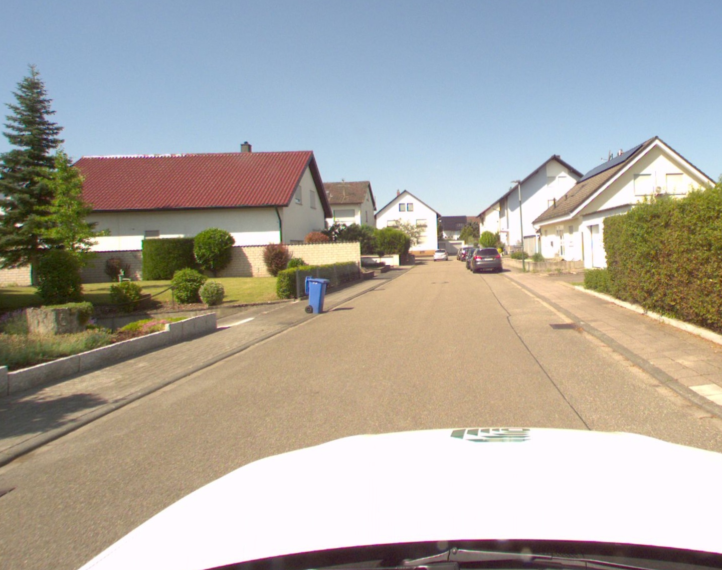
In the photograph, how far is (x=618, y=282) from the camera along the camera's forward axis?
33.6ft

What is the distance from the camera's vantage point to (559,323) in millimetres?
9008

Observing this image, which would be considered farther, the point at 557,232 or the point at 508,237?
the point at 508,237

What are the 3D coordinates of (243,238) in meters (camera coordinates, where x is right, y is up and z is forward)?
(-6.43, 2.78, 30.79)

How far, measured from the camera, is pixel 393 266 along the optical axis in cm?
4244

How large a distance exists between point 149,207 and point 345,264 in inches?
517

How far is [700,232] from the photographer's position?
5818 mm

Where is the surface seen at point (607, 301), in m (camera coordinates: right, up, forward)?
(6.01, -0.46, 10.94)

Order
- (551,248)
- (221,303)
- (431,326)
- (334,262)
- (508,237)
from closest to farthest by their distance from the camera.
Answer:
(431,326) → (221,303) → (334,262) → (551,248) → (508,237)

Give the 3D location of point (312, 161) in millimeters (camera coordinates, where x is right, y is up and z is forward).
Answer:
(-3063, 8562, 35260)

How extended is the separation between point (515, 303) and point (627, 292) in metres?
3.24

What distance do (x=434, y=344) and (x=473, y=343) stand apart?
23.7 inches

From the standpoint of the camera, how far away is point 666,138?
81.2ft

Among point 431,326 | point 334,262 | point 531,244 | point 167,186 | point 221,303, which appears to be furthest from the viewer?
point 531,244

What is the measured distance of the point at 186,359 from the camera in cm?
840

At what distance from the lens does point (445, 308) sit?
12022mm

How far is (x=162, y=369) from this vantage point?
7.74 m

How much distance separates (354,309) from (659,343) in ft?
27.6

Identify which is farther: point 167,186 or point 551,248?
point 551,248

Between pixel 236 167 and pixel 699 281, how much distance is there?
31.3 m

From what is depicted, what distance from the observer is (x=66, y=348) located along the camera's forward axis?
852 cm

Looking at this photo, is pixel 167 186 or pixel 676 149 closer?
pixel 676 149

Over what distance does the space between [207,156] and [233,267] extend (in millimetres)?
11623
